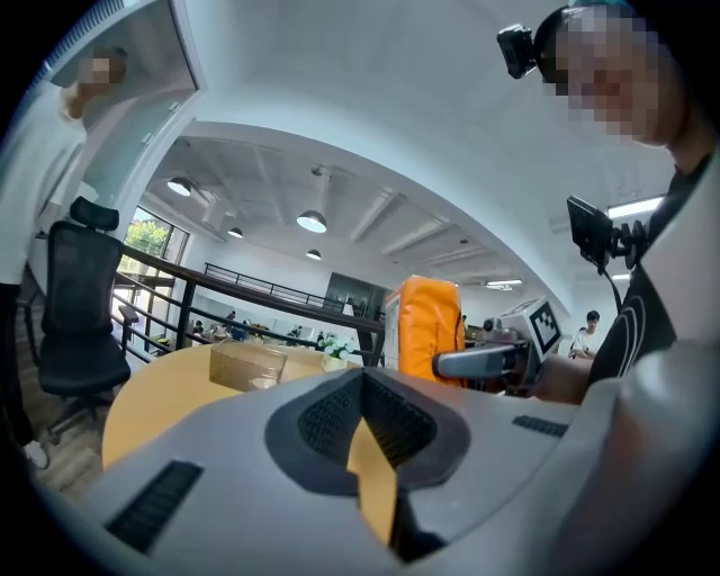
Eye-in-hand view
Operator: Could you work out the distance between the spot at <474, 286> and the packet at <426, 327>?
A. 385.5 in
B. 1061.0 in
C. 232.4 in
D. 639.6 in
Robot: C. 232.4 in
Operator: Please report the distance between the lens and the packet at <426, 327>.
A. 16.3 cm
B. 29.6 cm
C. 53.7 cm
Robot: A. 16.3 cm
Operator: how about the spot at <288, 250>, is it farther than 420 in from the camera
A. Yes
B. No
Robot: B. No
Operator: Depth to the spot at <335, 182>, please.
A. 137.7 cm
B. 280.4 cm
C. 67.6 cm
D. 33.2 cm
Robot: B. 280.4 cm
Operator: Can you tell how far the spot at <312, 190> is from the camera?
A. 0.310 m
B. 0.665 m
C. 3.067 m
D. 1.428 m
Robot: C. 3.067 m
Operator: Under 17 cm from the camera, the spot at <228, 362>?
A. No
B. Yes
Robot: A. No
